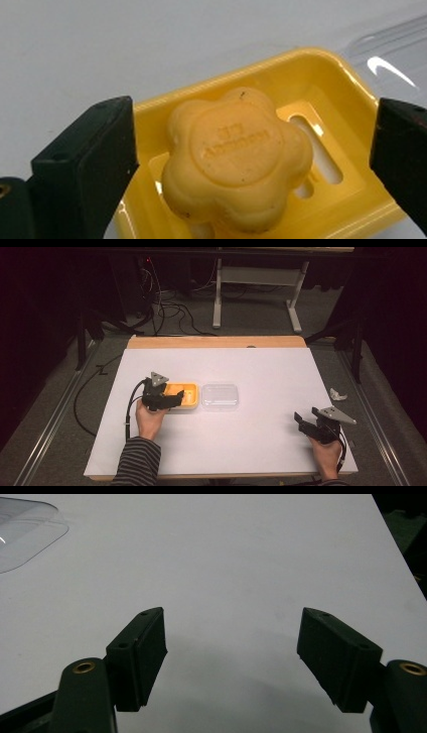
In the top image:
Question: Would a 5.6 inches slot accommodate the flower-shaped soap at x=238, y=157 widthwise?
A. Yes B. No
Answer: A

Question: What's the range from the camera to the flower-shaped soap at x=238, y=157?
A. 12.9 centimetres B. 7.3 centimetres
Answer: A

